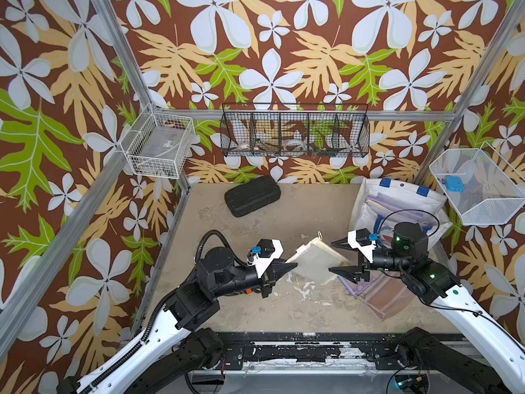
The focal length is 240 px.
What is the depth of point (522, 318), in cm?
69.1
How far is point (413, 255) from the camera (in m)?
0.529
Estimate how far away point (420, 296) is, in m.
0.515
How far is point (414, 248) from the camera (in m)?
0.518
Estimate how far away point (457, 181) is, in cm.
87.8
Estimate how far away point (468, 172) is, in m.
0.909
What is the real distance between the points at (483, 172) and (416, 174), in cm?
38.3
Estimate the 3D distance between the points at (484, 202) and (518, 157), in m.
0.178
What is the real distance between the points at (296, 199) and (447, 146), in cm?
70.2
